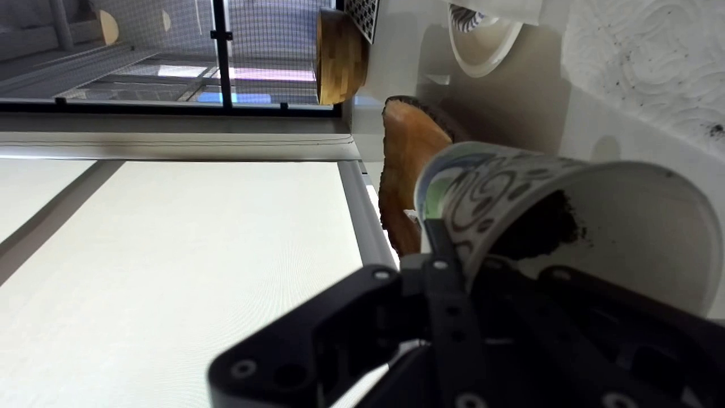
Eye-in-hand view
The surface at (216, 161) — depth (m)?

approximately 1.52 m

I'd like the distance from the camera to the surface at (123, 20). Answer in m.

approximately 2.24 m

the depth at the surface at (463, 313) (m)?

approximately 0.10 m

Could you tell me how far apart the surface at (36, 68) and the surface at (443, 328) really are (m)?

approximately 2.83 m

